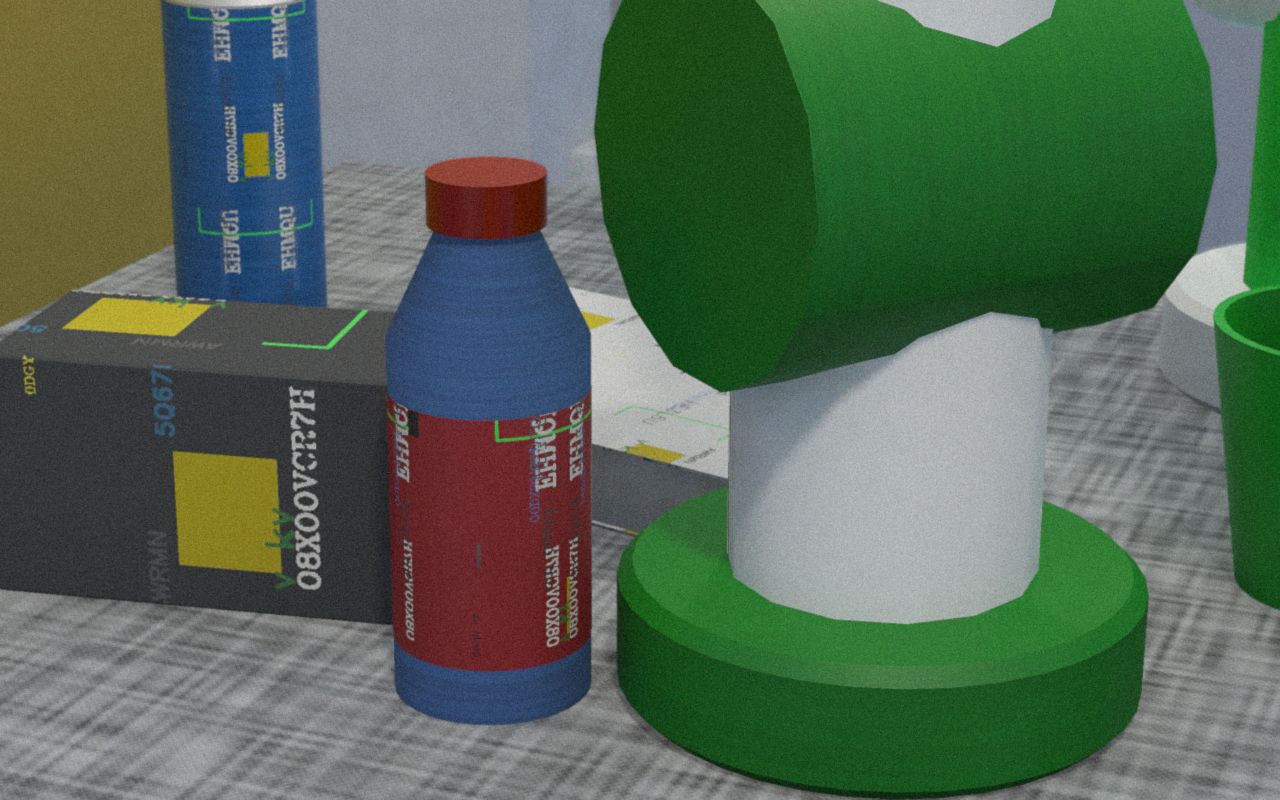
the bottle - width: 5.0 centimetres
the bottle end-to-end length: 14.2 centimetres
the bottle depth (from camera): 64.3 centimetres
